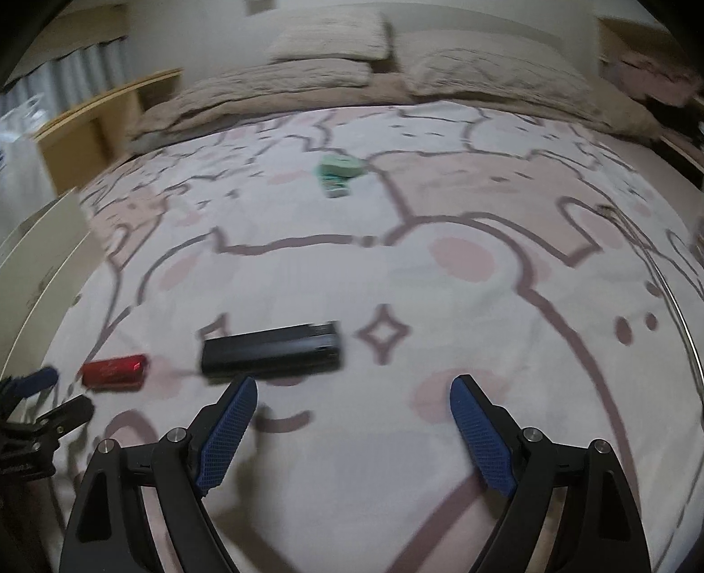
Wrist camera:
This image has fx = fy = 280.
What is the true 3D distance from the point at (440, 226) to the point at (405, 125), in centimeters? 32.2cm
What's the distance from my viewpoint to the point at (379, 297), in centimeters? 15.7cm
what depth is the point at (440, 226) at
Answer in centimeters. 20.3cm
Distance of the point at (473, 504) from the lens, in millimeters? 75mm
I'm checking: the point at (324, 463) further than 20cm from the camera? nope
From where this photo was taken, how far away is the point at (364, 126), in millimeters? 426mm
